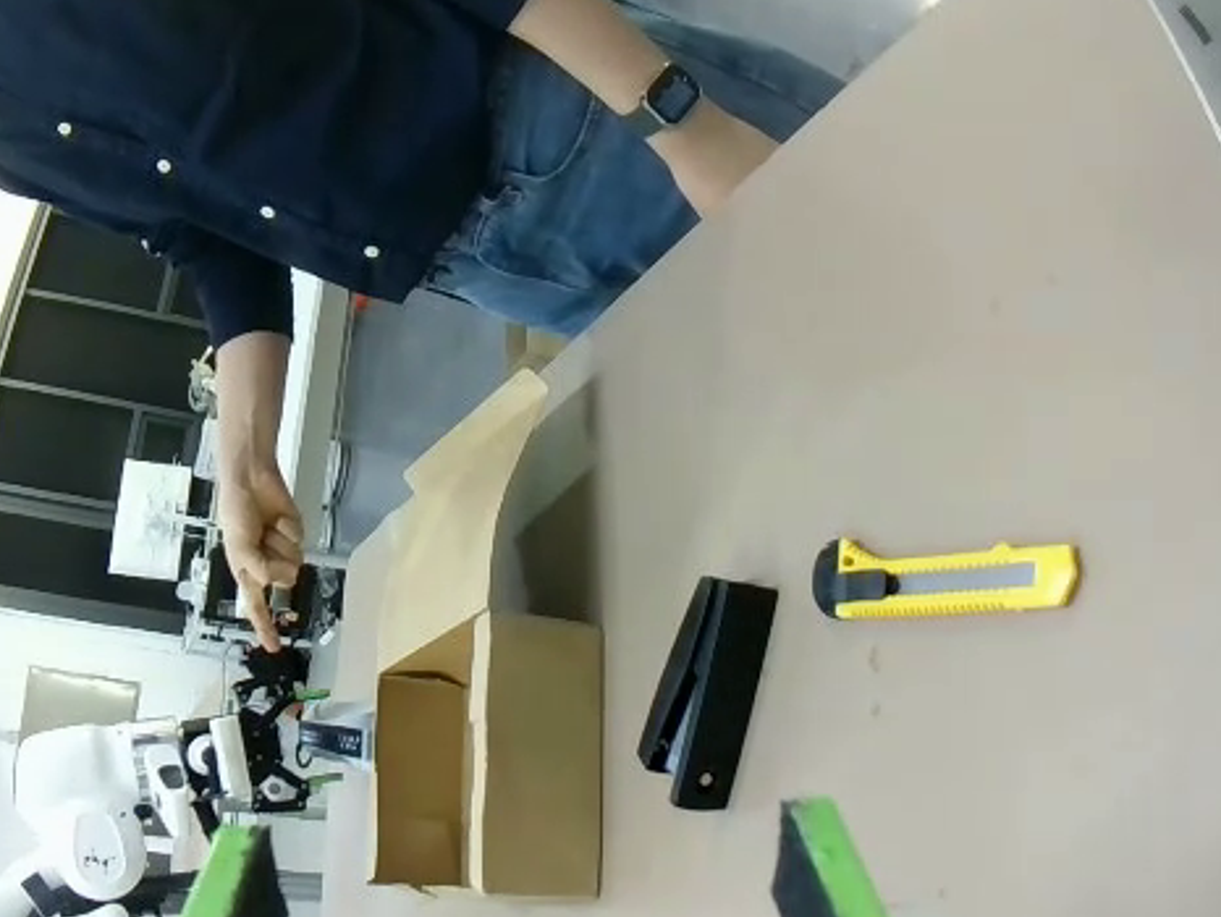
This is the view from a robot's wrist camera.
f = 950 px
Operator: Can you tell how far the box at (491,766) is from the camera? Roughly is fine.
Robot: ~0.58 meters
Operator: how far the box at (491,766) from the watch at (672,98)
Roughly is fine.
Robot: ~0.49 meters
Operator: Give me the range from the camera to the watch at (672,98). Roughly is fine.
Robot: ~0.63 meters
